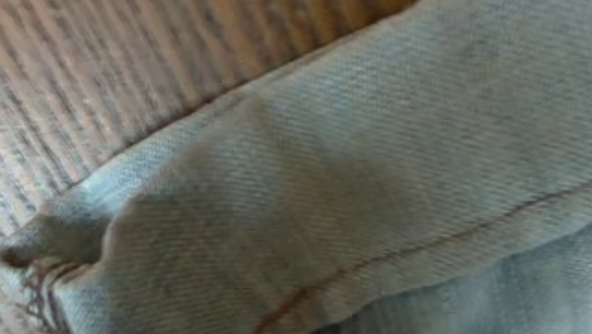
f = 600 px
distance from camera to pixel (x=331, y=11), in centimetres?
approx. 7.9 centimetres
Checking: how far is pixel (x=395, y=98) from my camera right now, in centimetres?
approx. 7.8 centimetres
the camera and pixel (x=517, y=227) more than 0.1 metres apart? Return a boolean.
false
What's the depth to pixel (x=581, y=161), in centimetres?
approx. 8.1 centimetres
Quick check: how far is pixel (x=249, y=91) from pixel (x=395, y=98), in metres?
approx. 0.019 metres
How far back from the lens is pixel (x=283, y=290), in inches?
approx. 3.4 inches
